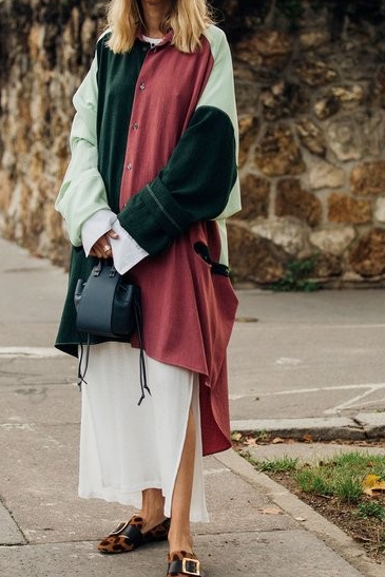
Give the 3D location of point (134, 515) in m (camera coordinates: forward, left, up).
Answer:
(4.68, 0.20, -0.78)

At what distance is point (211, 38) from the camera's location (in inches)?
171

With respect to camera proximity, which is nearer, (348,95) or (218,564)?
(218,564)

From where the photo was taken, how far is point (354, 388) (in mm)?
7166

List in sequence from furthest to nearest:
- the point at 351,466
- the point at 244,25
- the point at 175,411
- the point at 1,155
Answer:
the point at 1,155, the point at 244,25, the point at 351,466, the point at 175,411

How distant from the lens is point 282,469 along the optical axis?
5.61m

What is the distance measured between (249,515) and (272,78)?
575 cm

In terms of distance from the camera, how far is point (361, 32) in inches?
403

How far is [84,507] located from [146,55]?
1.71 metres

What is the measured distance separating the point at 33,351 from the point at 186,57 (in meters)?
4.20

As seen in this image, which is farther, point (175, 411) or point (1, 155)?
point (1, 155)

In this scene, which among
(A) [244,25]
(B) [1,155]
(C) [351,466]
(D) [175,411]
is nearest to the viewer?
(D) [175,411]

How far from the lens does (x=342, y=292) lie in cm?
1035

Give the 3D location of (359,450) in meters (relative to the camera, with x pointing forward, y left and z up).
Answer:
(6.06, -0.74, -0.72)

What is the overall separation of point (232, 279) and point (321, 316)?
1039 mm

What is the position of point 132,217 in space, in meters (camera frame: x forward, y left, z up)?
(4.21, 0.19, 0.22)

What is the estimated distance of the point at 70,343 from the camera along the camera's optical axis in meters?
4.42

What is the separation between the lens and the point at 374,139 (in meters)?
10.3

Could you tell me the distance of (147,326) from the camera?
4290 mm

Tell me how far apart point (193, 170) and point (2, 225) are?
10.3 metres

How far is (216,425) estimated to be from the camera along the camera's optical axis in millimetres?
4407

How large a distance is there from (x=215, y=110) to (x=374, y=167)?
6.28 metres

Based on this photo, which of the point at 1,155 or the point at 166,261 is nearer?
the point at 166,261
